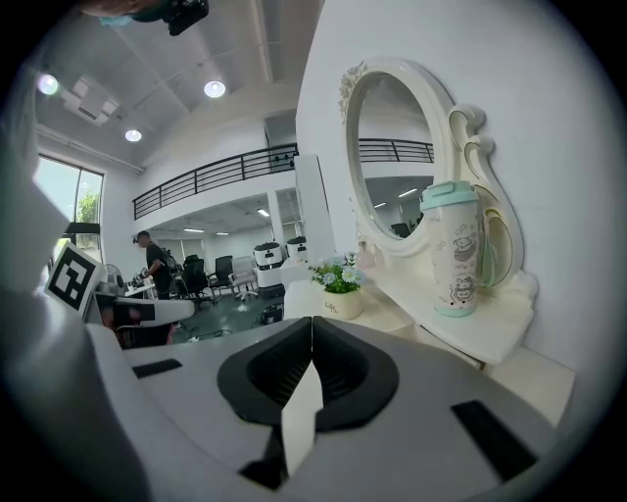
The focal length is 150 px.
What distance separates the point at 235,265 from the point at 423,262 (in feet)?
11.493

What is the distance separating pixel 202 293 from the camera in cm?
311.7

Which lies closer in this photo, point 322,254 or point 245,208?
point 322,254

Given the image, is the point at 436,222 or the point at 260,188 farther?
the point at 260,188

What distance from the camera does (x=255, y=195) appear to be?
345.3 centimetres

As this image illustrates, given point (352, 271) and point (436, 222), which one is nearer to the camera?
point (436, 222)

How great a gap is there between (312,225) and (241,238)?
12.120 ft

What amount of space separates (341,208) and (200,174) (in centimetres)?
454.6

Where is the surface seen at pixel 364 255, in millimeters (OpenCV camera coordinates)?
(198, 29, 558)

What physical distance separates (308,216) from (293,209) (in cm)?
272.5

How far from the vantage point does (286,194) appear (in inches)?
149.79

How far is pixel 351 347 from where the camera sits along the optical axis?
66mm

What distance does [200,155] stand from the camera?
3.321 metres

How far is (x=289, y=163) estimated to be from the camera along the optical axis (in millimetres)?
3603

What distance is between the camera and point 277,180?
347.4 cm

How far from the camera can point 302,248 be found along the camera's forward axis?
283.4 centimetres

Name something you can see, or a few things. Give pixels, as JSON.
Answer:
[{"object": "mint-green bottle", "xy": [453, 250]}]

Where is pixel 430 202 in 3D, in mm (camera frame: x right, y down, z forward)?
(156, -61, 164)
